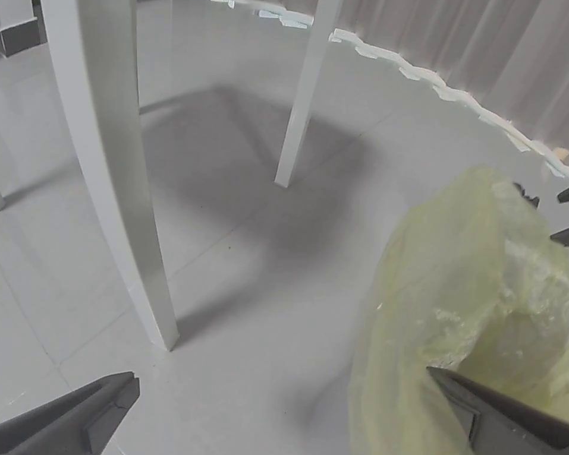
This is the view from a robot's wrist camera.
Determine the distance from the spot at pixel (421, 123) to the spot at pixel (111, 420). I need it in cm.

roughly 100.4 cm

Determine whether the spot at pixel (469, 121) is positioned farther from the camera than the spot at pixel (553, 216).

yes

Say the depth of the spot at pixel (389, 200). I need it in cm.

roughly 59.1 cm

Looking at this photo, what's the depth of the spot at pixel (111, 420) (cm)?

roughly 7.5 cm

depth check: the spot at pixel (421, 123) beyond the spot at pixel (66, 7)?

yes

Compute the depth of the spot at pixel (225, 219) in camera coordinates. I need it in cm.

roughly 47.2 cm

